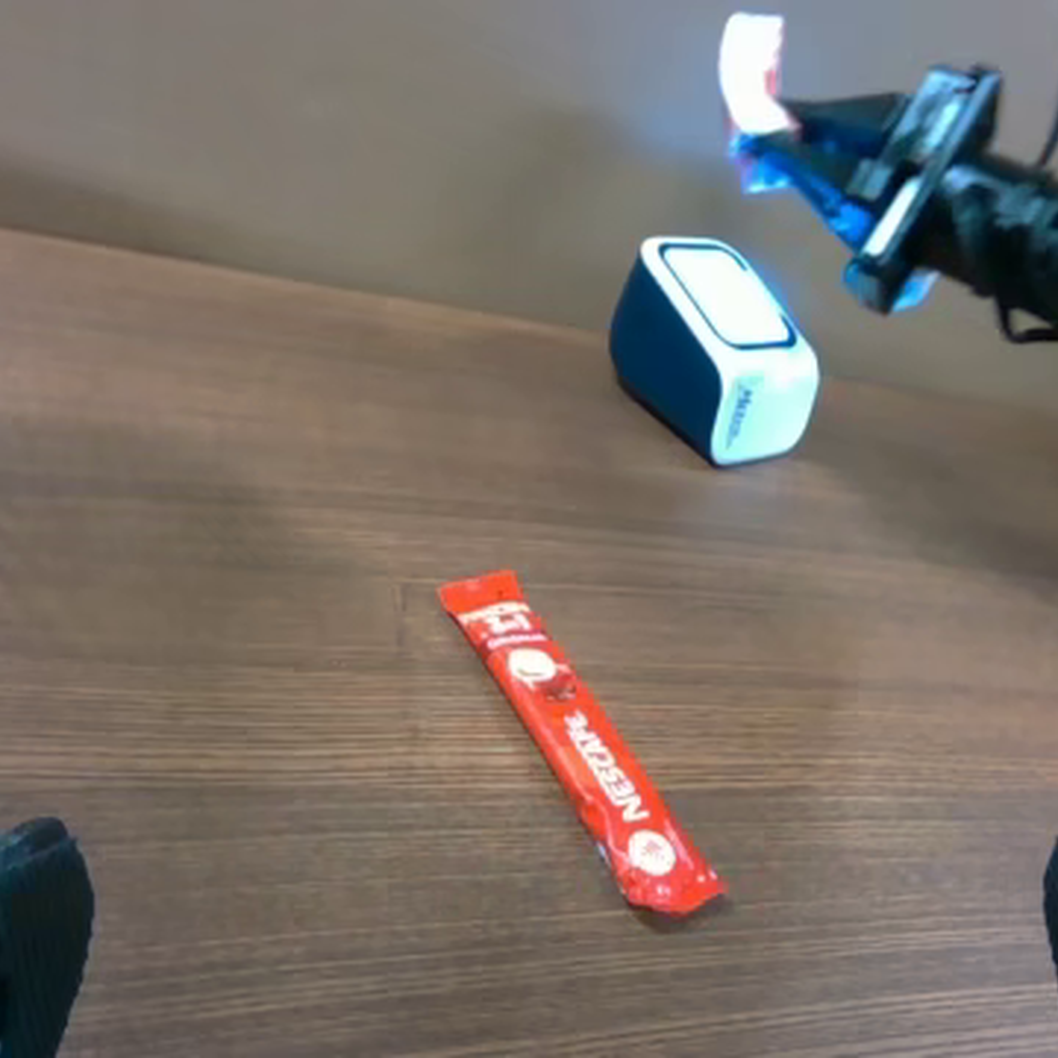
Not the length, the width: how wide is the white-and-blue barcode scanner located at column 715, row 348 (inches)? -> 5.4
How much distance separates the camera from the tissue pack located at column 753, row 69 (inches)? -> 18.4
The white-and-blue barcode scanner located at column 715, row 348 is how far from the camera (inches)? -> 20.3
